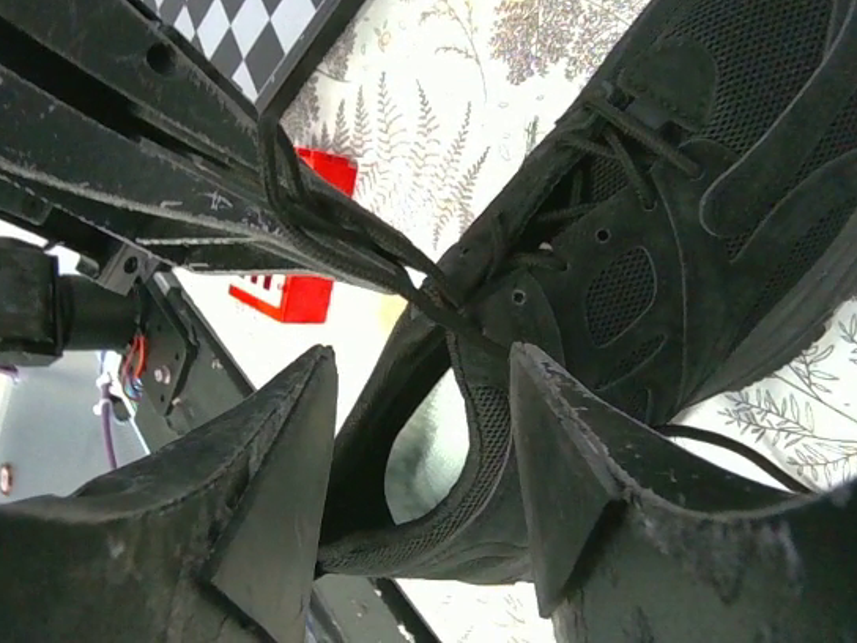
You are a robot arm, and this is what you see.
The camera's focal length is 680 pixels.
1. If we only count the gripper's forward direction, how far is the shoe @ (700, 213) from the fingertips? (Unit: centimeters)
Approximately 5.4 centimeters.
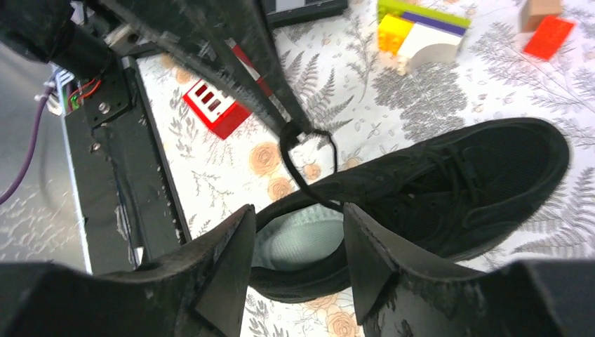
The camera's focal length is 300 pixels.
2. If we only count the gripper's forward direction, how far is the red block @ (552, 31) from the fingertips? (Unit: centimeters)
Approximately 19.3 centimeters.
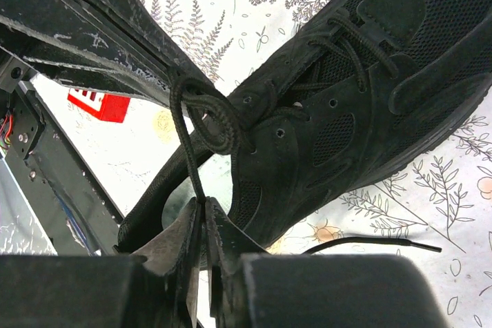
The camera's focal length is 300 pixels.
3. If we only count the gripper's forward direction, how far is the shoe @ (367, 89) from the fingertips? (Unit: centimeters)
Approximately 4.0 centimeters.
